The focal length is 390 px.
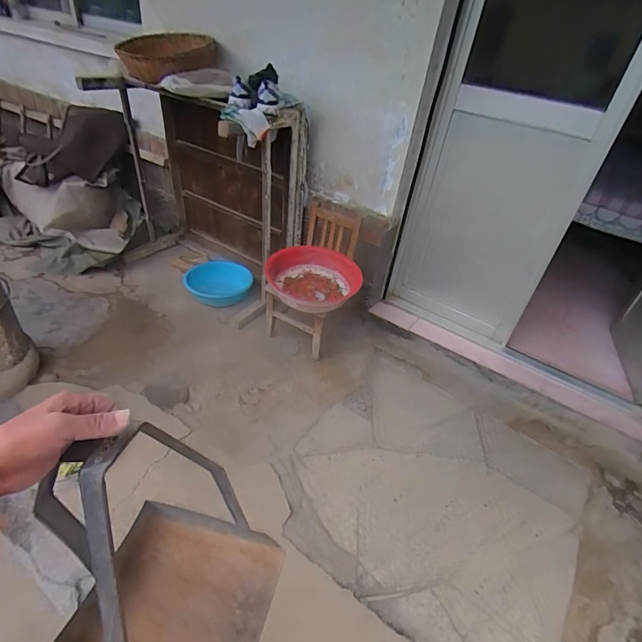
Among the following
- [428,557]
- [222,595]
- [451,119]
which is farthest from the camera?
[451,119]

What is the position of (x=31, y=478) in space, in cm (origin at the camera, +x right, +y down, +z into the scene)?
(-25.5, 13.9, 34.4)

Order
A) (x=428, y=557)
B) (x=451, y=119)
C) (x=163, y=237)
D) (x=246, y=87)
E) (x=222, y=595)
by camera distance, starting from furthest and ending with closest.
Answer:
(x=163, y=237), (x=451, y=119), (x=246, y=87), (x=428, y=557), (x=222, y=595)

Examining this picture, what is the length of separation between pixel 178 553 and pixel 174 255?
5.633ft

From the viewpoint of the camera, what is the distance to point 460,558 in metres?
1.158

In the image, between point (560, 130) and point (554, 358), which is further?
point (554, 358)

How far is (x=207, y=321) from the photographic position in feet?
5.980

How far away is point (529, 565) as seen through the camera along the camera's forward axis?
1161 millimetres

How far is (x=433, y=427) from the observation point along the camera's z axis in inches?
59.58

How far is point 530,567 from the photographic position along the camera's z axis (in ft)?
3.800

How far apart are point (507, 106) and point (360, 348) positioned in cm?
109.6

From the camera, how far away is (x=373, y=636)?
0.987 metres

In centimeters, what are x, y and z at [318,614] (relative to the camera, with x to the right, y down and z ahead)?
(-0.7, 75.3, 101.5)

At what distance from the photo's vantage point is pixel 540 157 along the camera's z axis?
146.5 cm

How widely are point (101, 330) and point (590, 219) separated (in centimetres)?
267.7

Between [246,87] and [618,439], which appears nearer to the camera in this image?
[246,87]

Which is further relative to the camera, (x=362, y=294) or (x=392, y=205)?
(x=362, y=294)

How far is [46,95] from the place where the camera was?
2104mm

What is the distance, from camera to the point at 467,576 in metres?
1.122

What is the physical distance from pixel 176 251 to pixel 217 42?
3.566 feet

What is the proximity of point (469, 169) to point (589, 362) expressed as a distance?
101.5 centimetres

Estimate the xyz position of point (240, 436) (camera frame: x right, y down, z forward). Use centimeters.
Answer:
(-28.6, 40.8, 139.3)

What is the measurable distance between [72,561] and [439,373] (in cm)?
140.8
